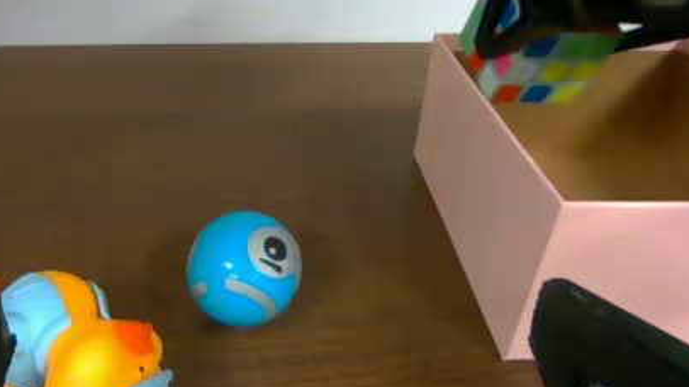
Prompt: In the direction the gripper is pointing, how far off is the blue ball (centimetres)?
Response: Roughly 14 cm.

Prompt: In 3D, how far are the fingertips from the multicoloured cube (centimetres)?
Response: I'd put it at 29 cm.

